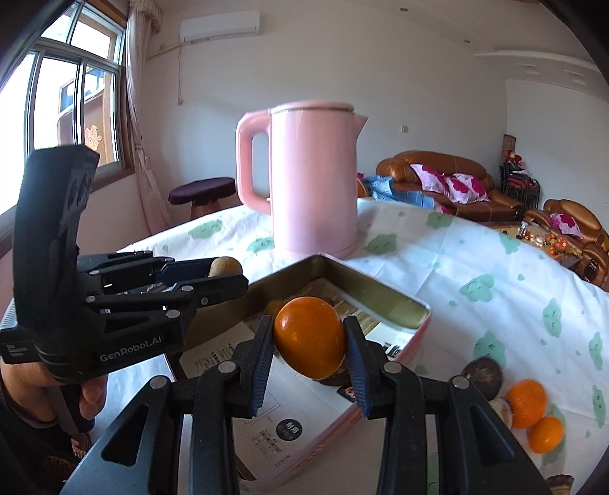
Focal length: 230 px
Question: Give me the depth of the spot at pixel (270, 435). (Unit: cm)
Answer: Somewhere near 13.5 centimeters.

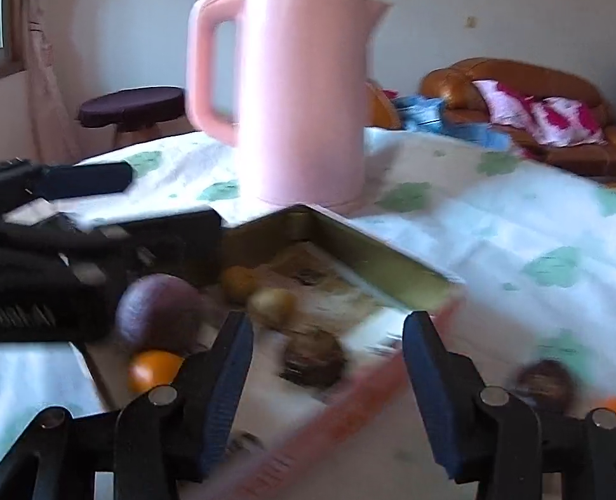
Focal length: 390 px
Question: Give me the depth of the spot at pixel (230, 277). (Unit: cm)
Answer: Somewhere near 26.0 centimeters.

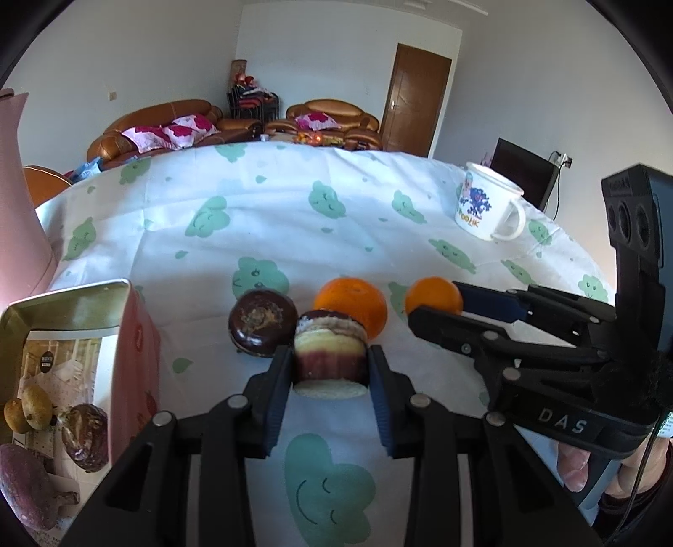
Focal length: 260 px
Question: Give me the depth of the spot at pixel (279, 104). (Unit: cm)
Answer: Somewhere near 332.9 centimeters.

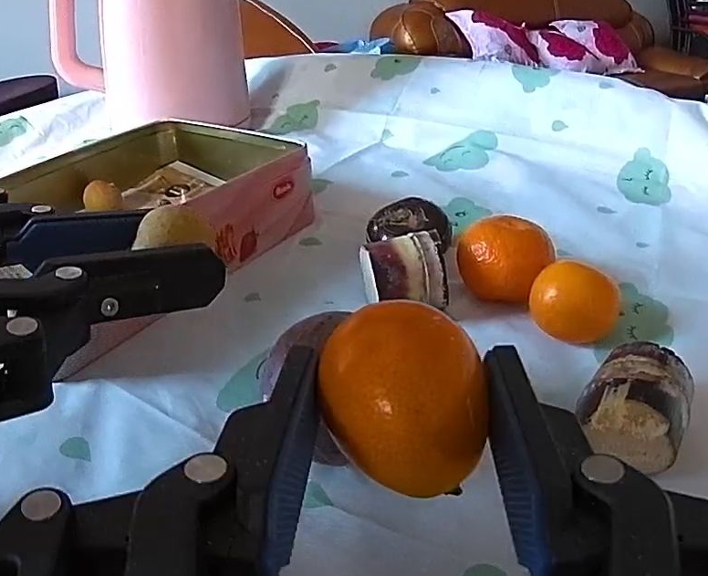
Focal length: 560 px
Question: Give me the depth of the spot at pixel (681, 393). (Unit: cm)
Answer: Somewhere near 15.7 centimeters.

